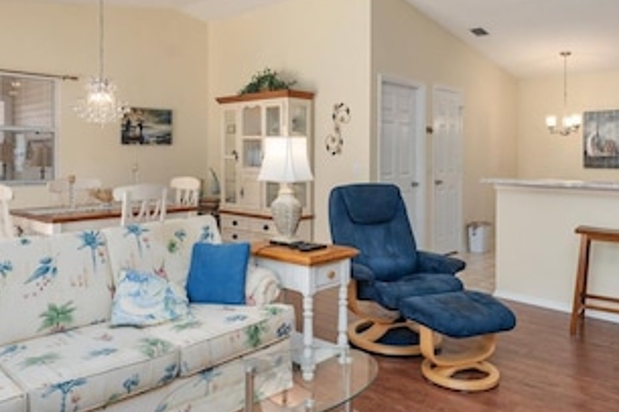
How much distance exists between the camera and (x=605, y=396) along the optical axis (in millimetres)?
2936

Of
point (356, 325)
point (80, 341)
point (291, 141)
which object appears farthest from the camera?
point (356, 325)

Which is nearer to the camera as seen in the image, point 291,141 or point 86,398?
point 86,398

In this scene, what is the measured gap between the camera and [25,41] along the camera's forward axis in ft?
16.6

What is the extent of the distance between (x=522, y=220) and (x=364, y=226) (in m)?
1.63

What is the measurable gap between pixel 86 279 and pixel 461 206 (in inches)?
200

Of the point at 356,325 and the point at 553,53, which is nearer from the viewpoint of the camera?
the point at 356,325

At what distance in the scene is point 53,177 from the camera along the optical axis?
5413 mm

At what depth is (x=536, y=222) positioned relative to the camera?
4.55 metres

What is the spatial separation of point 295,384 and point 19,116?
4.27 m

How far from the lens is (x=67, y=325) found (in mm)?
2583

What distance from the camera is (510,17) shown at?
18.6 feet

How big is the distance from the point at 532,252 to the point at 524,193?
0.47 metres

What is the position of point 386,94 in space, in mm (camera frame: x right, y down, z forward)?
(748, -1101, 5418)

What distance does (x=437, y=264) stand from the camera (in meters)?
3.74

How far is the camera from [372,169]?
5.11 m

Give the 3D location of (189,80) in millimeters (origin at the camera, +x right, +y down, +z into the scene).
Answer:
(-1353, -1437, 6252)

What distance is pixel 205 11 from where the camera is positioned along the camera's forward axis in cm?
601

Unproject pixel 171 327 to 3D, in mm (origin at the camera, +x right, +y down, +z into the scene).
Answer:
(-624, 538, 2592)

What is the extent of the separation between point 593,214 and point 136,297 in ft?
11.0

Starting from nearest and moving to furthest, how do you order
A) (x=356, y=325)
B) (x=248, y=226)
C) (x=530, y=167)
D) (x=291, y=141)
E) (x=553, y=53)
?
(x=291, y=141)
(x=356, y=325)
(x=248, y=226)
(x=553, y=53)
(x=530, y=167)

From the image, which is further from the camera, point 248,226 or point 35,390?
point 248,226

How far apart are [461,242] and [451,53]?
226cm
